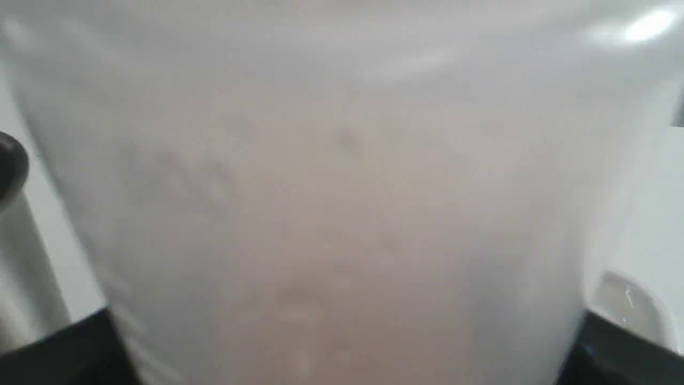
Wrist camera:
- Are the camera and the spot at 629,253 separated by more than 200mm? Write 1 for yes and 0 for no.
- 1
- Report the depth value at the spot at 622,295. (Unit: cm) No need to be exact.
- About 25cm from the camera.
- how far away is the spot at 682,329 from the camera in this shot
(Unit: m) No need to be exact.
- I'd say 0.24m.
